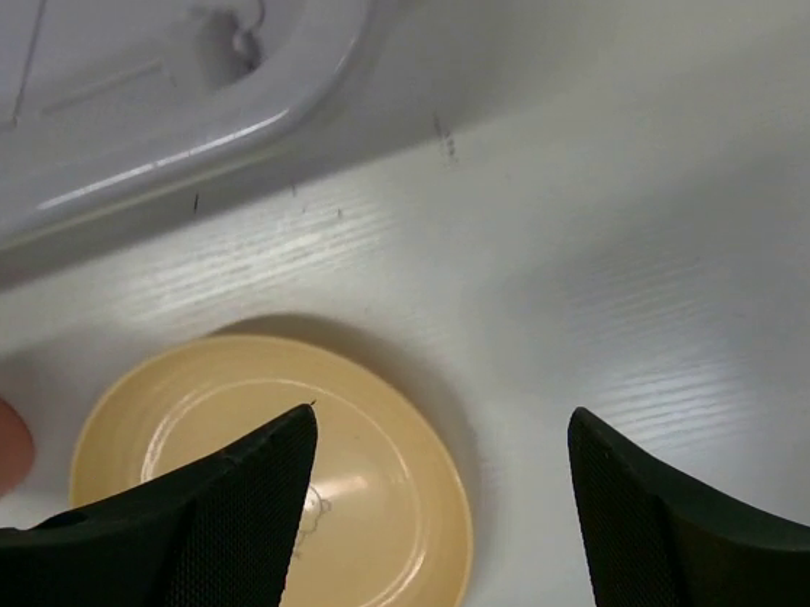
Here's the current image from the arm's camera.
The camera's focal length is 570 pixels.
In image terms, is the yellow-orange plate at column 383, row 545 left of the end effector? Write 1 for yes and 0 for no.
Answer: 1
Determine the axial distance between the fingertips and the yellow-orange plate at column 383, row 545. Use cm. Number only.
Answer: 3.0
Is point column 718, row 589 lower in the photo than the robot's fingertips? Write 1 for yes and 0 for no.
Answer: 1
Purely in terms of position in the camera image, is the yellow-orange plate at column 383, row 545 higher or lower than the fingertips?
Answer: lower
